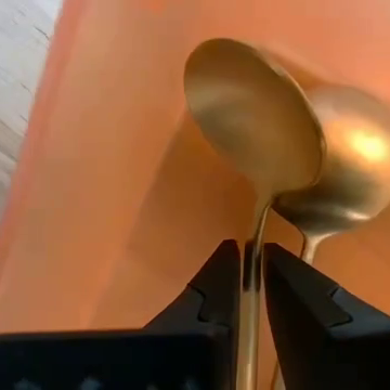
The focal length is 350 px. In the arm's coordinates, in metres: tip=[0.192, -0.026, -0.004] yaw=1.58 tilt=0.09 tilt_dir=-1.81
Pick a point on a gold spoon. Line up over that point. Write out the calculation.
Gold spoon: at (253, 119)
Going straight down, the gripper lands at: (259, 242)
Offset right in the picture ≈ -0.003 m
Offset up in the picture ≈ 0.042 m
Picture right, in the arm's axes = (cos(yaw), sin(yaw)) = (cos(1.58), sin(1.58)) = (-0.009, 1.000)
Picture up, in the arm's axes = (-sin(yaw), cos(yaw)) = (-1.000, -0.009)
Move = offset right · picture right + offset up · picture up = -0.003 · (-0.009, 1.000) + 0.042 · (-1.000, -0.009) = (-0.042, -0.003) m
Target = tip + move = (0.192, -0.026) + (-0.042, -0.003) = (0.150, -0.029) m
Length of the move = √((-0.042)² + (-0.003)²) = 0.042 m
Lined up before the move (within 0.02 m)? 0.042 ≥ 0.02, so no
